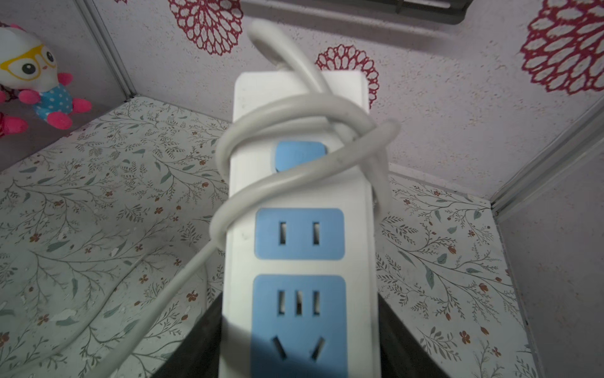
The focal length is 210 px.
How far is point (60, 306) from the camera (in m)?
0.336
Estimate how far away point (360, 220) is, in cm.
7.9
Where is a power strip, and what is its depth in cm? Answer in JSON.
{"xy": [300, 297], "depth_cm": 7.5}
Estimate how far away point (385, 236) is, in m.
0.456
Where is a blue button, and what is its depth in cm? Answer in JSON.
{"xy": [294, 152], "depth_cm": 8.0}
